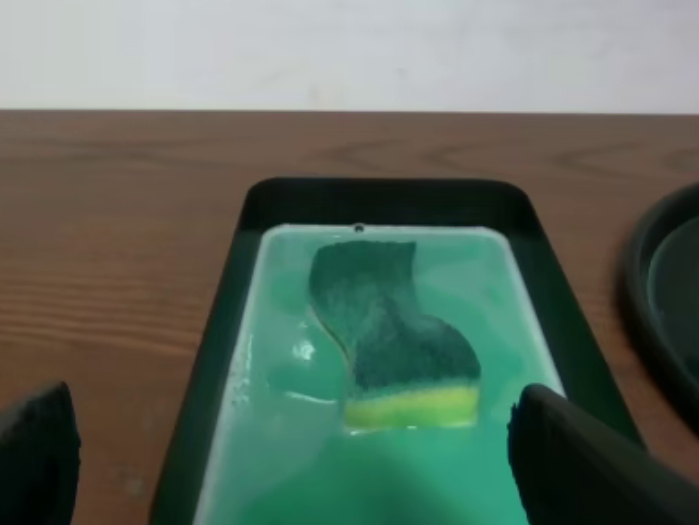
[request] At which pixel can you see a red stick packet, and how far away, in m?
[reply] Red stick packet not found.
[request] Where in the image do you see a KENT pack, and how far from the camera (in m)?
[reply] Not in frame.
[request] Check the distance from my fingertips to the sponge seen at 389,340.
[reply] 0.200 metres.
